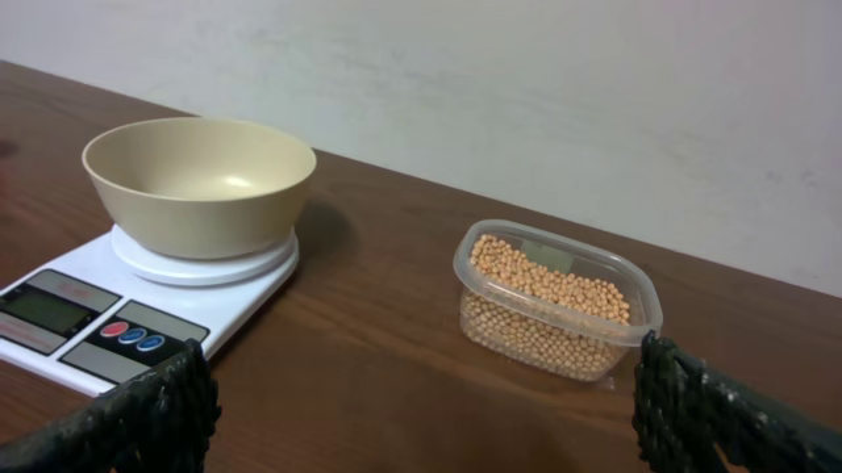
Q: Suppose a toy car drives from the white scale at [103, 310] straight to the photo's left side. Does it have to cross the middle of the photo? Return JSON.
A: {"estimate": "no"}
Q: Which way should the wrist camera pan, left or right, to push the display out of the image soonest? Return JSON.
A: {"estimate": "right"}
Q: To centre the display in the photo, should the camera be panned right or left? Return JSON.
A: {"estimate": "left"}
